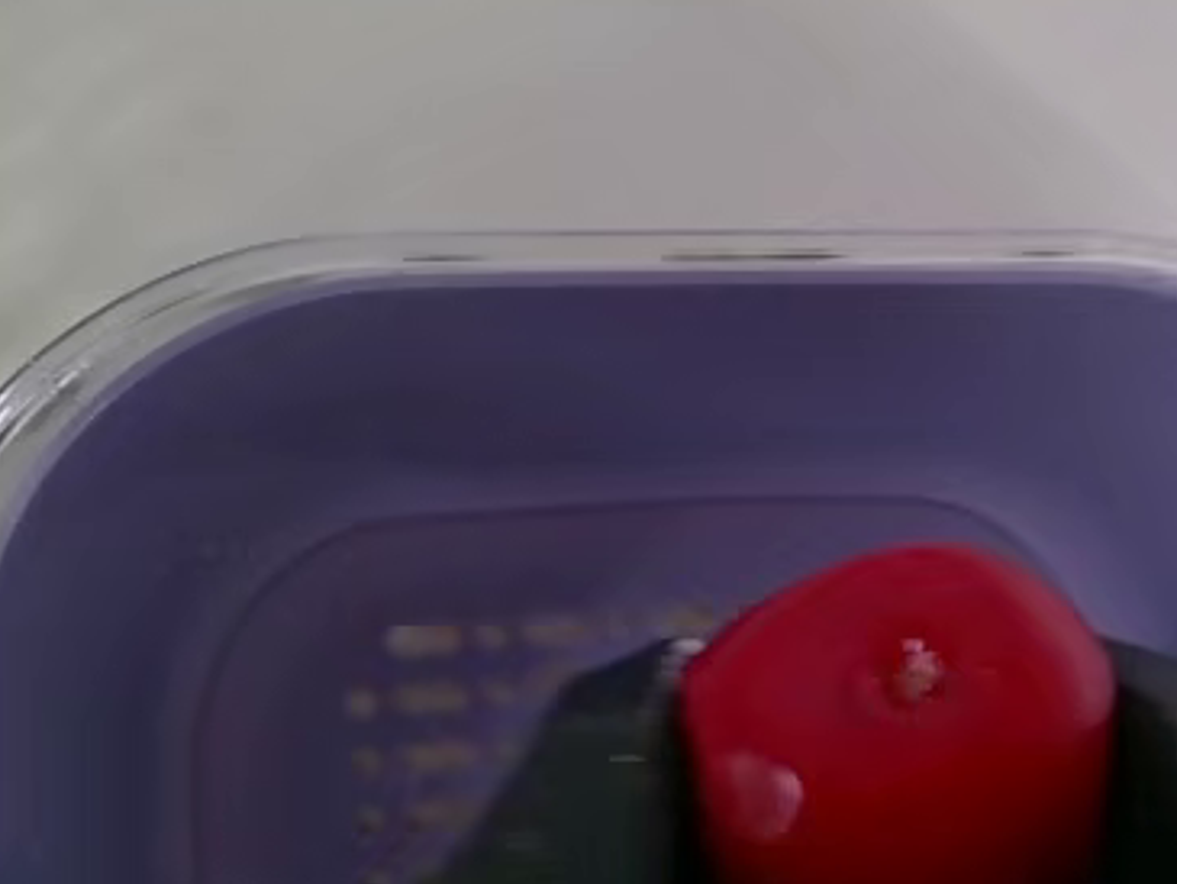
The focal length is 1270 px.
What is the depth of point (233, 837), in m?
0.16
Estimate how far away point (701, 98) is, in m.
0.21
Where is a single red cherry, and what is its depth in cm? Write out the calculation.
Pixel: (901, 763)
Edge pixels: (697, 808), (1111, 739)
Span in pixels = √((1111 - 697)² + (808 - 739)²) = 420 px
True span ≈ 2.6 cm
Distance = focal length · true span / span in pixels = 1270 · 2.6 / 420 = 7.9 cm
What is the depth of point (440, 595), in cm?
16.9
